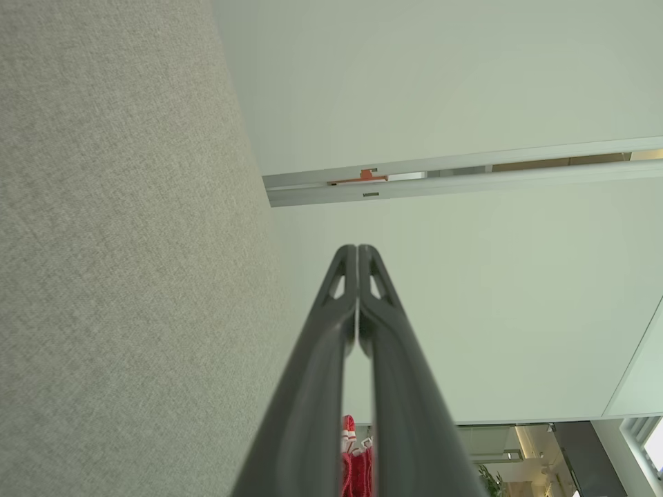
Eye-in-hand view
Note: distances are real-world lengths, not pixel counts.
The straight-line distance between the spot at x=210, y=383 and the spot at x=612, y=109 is 32 in.
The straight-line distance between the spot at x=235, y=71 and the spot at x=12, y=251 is 24 in.
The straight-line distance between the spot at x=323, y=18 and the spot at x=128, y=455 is 26 in.
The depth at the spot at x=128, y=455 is 8 in.
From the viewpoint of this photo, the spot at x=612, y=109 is 24 in away.
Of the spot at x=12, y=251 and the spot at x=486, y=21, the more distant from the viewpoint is the spot at x=486, y=21.
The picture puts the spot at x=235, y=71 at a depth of 25 in.
